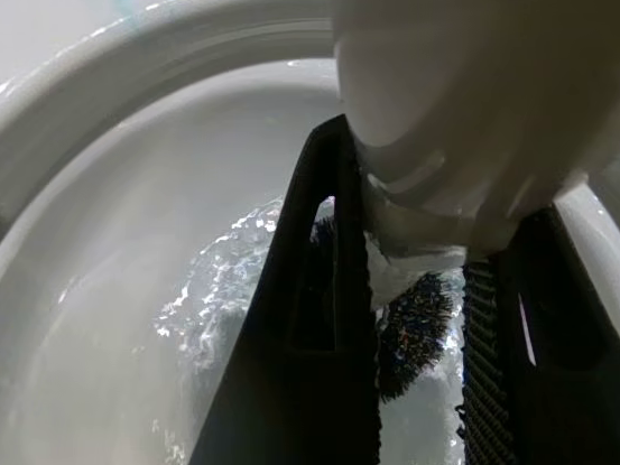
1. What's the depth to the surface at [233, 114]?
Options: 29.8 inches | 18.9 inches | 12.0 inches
12.0 inches
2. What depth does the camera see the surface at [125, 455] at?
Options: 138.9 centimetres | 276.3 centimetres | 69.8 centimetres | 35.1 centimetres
35.1 centimetres
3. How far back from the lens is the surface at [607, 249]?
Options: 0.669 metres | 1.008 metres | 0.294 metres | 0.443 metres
0.294 metres
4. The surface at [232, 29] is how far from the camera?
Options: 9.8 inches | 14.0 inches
9.8 inches
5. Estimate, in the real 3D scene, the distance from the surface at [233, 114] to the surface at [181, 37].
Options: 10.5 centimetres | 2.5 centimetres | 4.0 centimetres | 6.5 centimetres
6.5 centimetres
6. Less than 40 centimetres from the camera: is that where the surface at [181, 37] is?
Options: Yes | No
Yes
